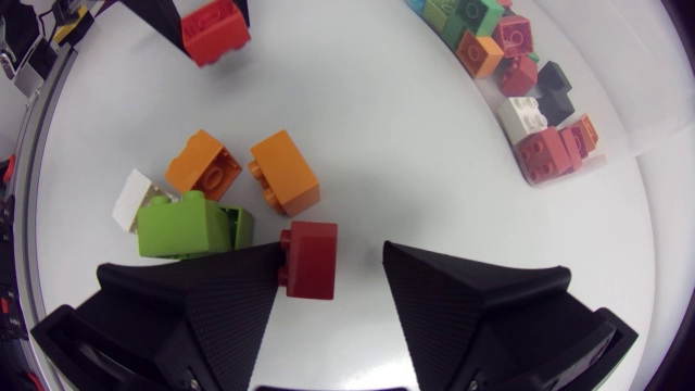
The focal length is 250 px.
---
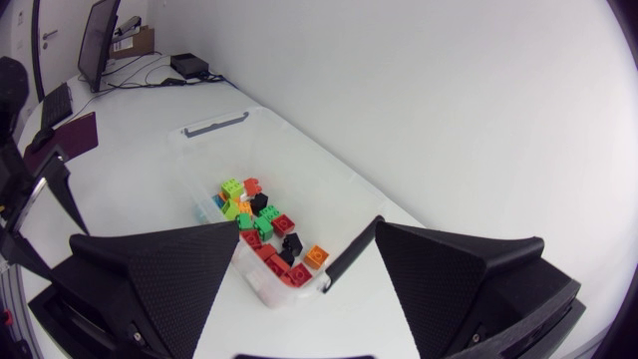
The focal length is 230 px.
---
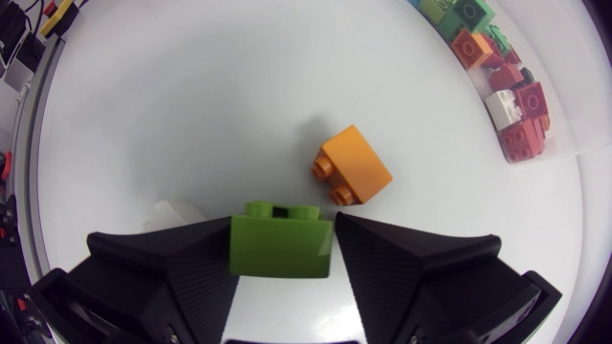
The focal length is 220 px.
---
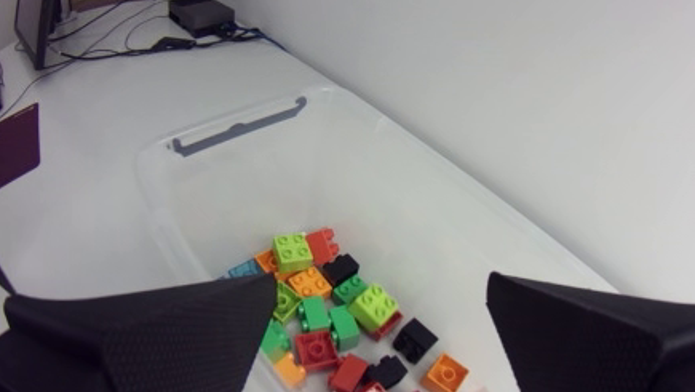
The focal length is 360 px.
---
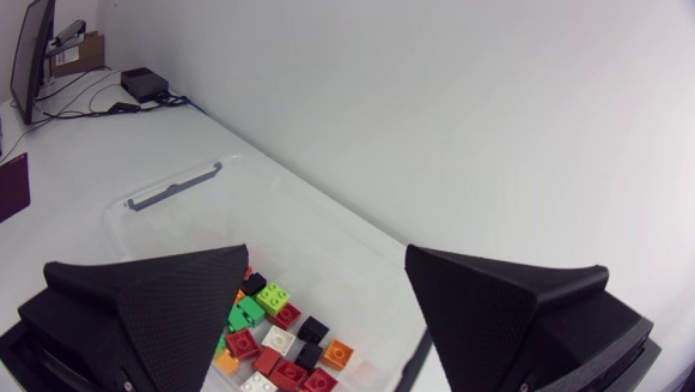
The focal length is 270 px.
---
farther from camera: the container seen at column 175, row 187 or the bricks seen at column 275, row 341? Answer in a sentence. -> Looking at the container seen at column 175, row 187 and the bricks seen at column 275, row 341, the one further back is the bricks.
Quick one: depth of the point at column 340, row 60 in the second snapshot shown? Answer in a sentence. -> The distance between the lens and the point at column 340, row 60 in the second snapshot shown is 52.8 centimeters.
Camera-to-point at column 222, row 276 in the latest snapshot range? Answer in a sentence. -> The depth of the point at column 222, row 276 in the latest snapshot is 8.0 centimeters.
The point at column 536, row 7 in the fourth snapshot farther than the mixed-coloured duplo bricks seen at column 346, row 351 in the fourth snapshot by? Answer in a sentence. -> The point at column 536, row 7 in the fourth snapshot sits deeper in the scene than the mixed-coloured duplo bricks seen at column 346, row 351 in the fourth snapshot, by 4.7 centimeters.
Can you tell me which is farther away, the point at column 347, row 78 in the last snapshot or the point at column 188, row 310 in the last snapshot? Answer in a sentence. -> Out of the point at column 347, row 78 in the last snapshot and the point at column 188, row 310 in the last snapshot, the one further from the camera is the point at column 347, row 78 in the last snapshot.
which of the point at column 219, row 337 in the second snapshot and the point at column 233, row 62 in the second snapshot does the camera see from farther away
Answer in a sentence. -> Comparing how far the point at column 219, row 337 in the second snapshot and the point at column 233, row 62 in the second snapshot are from the camera, the farther is the point at column 233, row 62 in the second snapshot.
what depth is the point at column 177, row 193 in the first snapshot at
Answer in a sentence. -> The estimated depth of the point at column 177, row 193 in the first snapshot from the camera is 13.0 centimeters.
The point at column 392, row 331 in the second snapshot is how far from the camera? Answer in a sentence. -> Along the camera's viewing axis, the point at column 392, row 331 in the second snapshot is 29.8 centimeters out.
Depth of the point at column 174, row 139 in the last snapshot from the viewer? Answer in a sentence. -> Relative to the camera, the point at column 174, row 139 in the last snapshot sits at a depth of 56.8 centimeters.
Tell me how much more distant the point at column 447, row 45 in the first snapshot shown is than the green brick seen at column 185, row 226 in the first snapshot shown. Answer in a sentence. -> The difference in camera distance, the point at column 447, row 45 in the first snapshot shown minus the green brick seen at column 185, row 226 in the first snapshot shown, is 10.7 centimeters.
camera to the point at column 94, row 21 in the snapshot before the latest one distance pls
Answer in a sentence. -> The distance from the camera to the point at column 94, row 21 in the snapshot before the latest one comes out to 88.6 centimeters.
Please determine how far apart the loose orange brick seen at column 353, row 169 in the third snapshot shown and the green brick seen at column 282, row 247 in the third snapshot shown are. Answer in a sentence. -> As the crow flies, the loose orange brick seen at column 353, row 169 in the third snapshot shown to the green brick seen at column 282, row 247 in the third snapshot shown is 4.4 centimeters.
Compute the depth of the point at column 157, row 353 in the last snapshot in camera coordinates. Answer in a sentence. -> Along the camera's viewing axis, the point at column 157, row 353 in the last snapshot is 4.4 centimeters out.
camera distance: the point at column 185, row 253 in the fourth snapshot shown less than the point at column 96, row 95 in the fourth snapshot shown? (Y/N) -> Y
